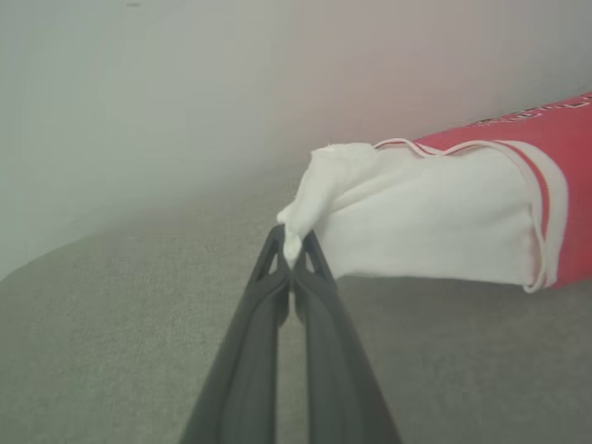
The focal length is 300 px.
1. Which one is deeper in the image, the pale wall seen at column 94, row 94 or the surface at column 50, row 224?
the surface at column 50, row 224
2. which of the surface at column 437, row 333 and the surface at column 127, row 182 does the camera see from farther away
the surface at column 127, row 182
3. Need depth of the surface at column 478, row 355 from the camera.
15.9 centimetres
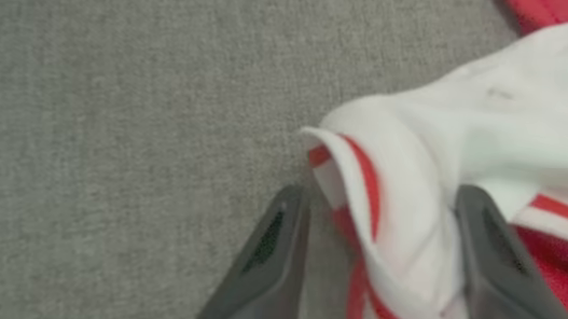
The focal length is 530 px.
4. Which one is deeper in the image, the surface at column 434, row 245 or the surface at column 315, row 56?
the surface at column 315, row 56
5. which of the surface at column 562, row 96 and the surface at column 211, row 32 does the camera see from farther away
the surface at column 211, row 32
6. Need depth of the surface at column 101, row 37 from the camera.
13.0 centimetres
